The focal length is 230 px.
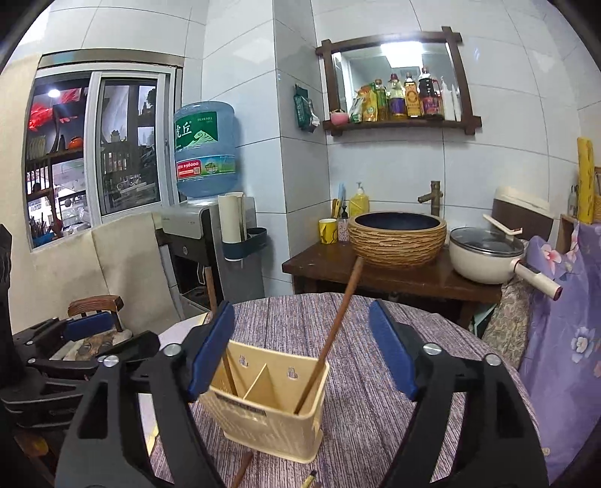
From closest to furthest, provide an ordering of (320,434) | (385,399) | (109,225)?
(320,434) < (385,399) < (109,225)

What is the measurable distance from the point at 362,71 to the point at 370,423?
1.31 metres

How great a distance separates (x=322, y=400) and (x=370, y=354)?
0.23m

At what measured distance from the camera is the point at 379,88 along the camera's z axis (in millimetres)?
822

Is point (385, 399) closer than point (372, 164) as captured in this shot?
Yes

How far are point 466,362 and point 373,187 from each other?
107.8 centimetres

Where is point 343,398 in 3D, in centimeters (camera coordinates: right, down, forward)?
(6.7, 24.2, 29.6)

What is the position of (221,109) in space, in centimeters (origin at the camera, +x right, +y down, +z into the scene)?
(-30.3, -51.0, 74.3)

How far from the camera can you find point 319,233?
3.579ft

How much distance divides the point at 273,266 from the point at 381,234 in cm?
50.0

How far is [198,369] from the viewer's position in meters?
0.07

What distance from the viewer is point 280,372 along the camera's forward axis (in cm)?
22.2

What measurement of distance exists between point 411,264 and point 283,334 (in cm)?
47.0

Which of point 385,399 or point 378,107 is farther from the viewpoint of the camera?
point 378,107

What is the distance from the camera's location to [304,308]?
561 mm

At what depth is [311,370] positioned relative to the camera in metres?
0.21

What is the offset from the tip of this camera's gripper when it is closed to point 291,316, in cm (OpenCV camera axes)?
(-2.4, 13.9, 39.9)

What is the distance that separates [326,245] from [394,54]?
40.42 inches

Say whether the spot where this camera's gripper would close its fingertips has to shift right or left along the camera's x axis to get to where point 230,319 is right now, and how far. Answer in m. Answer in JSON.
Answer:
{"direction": "left", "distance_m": 0.037}

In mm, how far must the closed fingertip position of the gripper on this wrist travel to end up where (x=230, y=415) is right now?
167

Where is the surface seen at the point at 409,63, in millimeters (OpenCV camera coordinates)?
(518, -853, 758)

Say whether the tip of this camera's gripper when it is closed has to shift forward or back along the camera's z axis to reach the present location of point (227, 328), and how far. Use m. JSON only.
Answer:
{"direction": "back", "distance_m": 0.024}

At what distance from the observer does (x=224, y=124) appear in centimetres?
77.1

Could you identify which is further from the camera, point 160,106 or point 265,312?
point 160,106

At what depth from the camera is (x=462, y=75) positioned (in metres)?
0.62

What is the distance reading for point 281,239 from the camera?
931 mm

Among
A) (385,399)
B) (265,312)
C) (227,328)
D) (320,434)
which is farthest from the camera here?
(265,312)
